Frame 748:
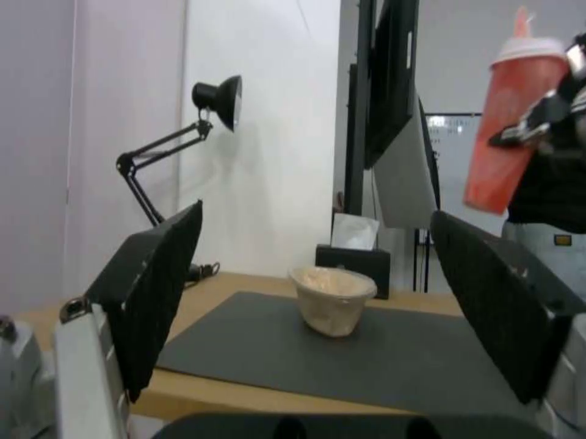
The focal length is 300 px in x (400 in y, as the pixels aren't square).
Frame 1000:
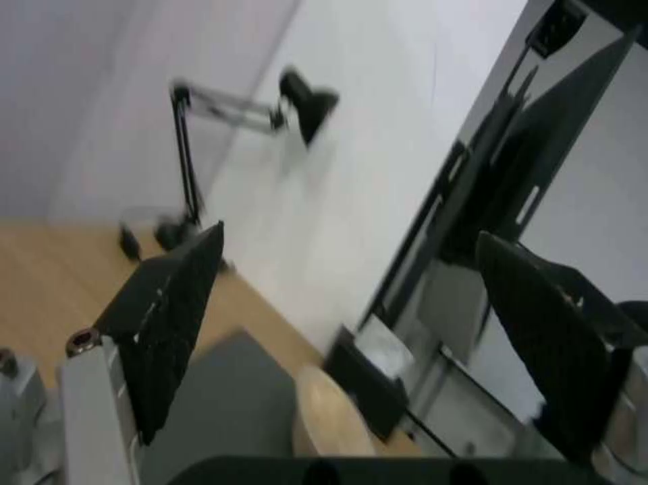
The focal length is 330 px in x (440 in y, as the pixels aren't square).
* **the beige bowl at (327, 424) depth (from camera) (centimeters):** 56.7
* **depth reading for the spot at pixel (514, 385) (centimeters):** 266.7
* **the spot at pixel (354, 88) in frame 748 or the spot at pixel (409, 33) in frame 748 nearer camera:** spot at pixel (409, 33) in frame 748
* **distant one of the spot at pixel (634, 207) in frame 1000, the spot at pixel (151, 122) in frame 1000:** spot at pixel (634, 207) in frame 1000
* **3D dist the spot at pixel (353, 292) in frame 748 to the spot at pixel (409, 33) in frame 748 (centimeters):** 65.8
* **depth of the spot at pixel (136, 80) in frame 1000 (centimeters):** 96.0
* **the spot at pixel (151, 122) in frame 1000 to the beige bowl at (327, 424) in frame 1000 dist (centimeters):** 81.2
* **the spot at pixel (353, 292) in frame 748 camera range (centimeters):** 57.4
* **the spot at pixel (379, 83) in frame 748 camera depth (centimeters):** 111.5
